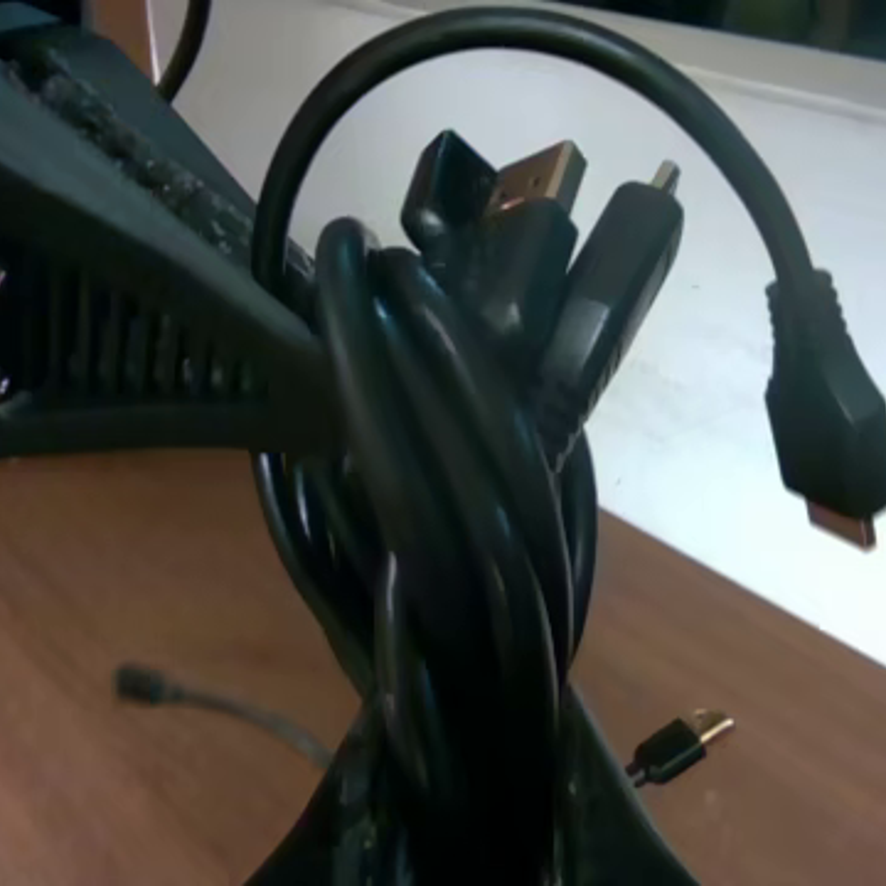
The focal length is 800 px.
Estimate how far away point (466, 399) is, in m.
0.088
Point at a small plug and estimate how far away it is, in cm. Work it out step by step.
Position in the image: (825, 397)
Edge pixels: (770, 425), (883, 401)
Size in pixels = √((883 - 770)² + (425 - 401)²) = 116 px
Physical size ≈ 1.8 cm
Depth = focal length · physical size / size in pixels = 800 · 1.8 / 116 = 12.4 cm
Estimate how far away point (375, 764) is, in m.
0.072
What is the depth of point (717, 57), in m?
0.539
